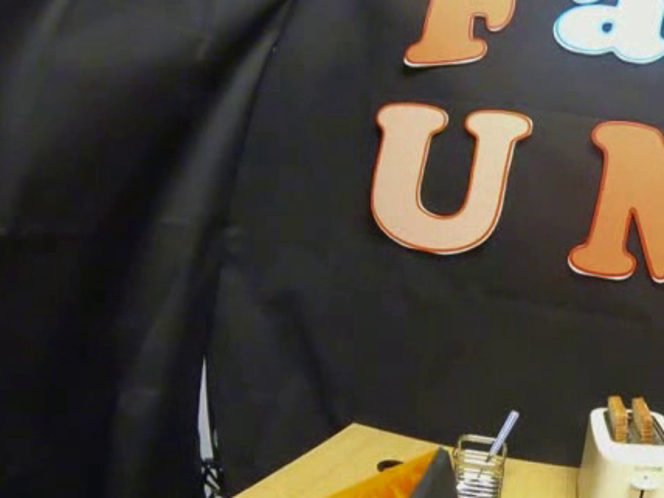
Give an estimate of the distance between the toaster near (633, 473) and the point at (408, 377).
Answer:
Best guess: 49.5 cm.
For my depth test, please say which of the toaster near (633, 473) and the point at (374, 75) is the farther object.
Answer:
The point at (374, 75) is further.
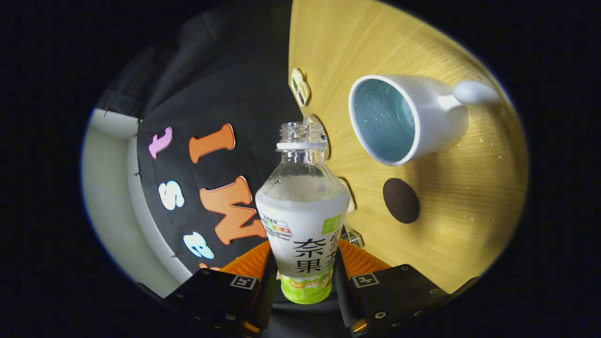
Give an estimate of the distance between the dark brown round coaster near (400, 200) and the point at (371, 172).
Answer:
Best guess: 9.5 cm.
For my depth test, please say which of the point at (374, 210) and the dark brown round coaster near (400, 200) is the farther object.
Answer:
The point at (374, 210) is further.
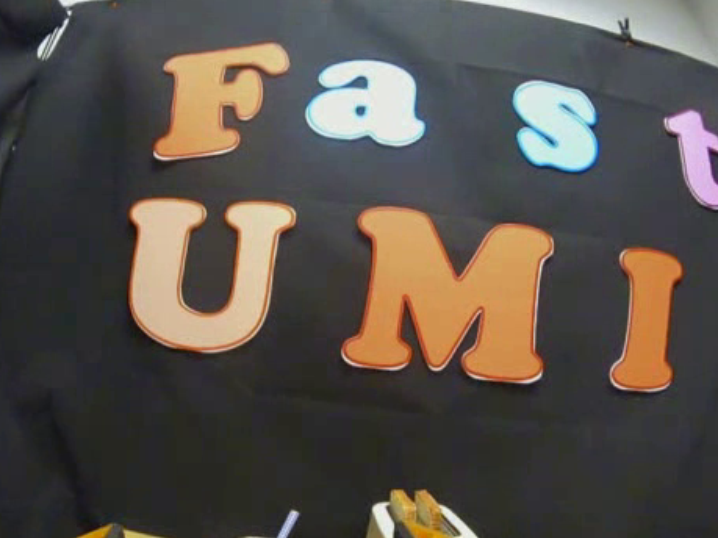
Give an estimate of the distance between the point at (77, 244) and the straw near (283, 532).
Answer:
Best guess: 68.7 cm.
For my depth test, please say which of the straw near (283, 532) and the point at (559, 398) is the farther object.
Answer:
The point at (559, 398) is further.
